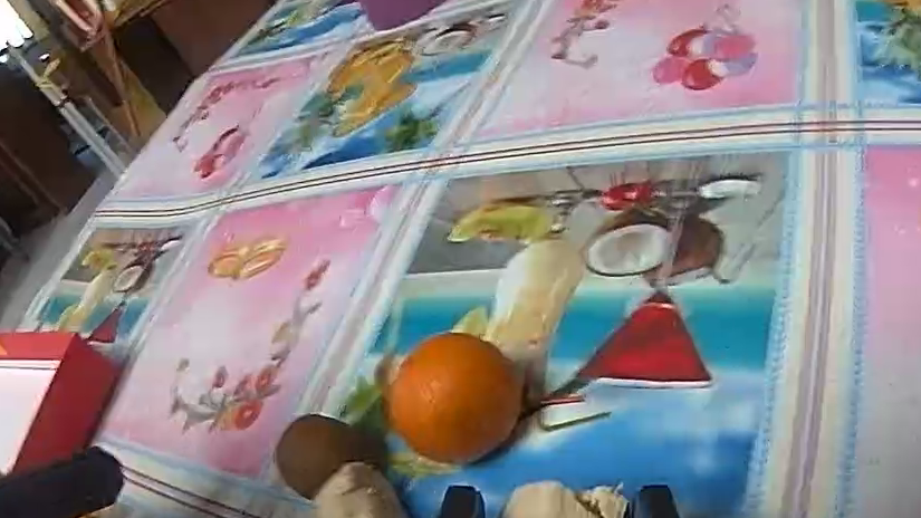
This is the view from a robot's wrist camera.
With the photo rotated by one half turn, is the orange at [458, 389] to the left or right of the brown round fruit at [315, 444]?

left

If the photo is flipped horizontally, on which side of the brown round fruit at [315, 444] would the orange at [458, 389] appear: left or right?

left

